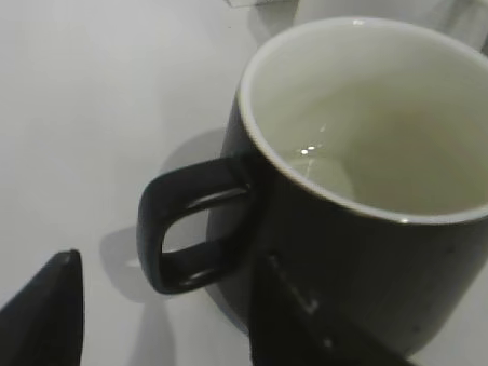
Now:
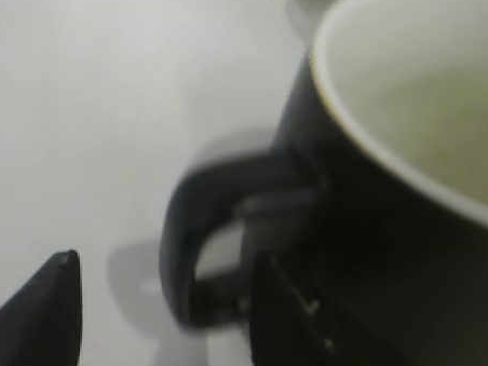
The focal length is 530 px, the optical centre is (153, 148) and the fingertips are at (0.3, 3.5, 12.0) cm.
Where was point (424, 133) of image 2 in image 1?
[346, 132]
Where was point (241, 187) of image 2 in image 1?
[191, 187]
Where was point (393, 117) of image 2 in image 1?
[321, 122]
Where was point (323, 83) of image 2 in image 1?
[245, 114]
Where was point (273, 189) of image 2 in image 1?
[215, 188]
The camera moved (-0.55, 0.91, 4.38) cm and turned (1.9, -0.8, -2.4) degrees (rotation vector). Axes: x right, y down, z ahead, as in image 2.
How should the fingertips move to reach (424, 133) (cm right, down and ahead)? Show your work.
In image 1: (346, 132)
Lens distortion: small
Without the rotation = (346, 132) rotated by (-1.9, 0.8, 2.4) degrees = (355, 158)
Parallax in x = 355 - 424 = -69 px
Pixels from centre = 355 - 153 = 202 px
Depth = (focal length × move right - pixels from centre × move ahead) / parallax = (530 × (-0.55) - 202 × 4.38) / (-69) = (-291.5 - 884.76) / (-69) = -1176.26 / (-69) = 17.0 cm
Right of the camera = (x - centre x) × depth / focal length = (424 - 153) × 17.0 / 530 = 8.7 cm
Down from the camera = (y - centre y) × depth / focal length = (133 - 148) × 17.0 / 530 = -0.5 cm
From the fingertips = (right, down, depth) - fingertips = (8.7, -0.5, 17.0) - (0.3, 3.5, 12.0) = (8.4, -4.0, 5.0) cm
Would closing now pinch that exact spot? no
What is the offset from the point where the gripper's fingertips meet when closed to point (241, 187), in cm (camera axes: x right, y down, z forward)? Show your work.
In image 1: (191, 187)
Lens distortion: small
Without the rotation = (191, 187) rotated by (-1.9, 0.8, 2.4) degrees = (197, 206)
Parallax in x = 197 - 241 = -44 px
Pixels from centre = 197 - 153 = 44 px
Depth = (focal length × move right - pixels from centre × move ahead) / parallax = (530 × (-0.55) - 44 × 4.38) / (-44) = (-291.5 - 192.72) / (-44) = -484.22 / (-44) = 11.0 cm
Right of the camera = (x - centre x) × depth / focal length = (241 - 153) × 11.0 / 530 = 1.8 cm
Down from the camera = (y - centre y) × depth / focal length = (187 - 148) × 11.0 / 530 = 0.8 cm
From the fingertips = (right, down, depth) - fingertips = (1.8, 0.8, 11.0) - (0.3, 3.5, 12.0) = (1.5, -2.7, -1.0) cm
Would closing now pinch that exact spot? no
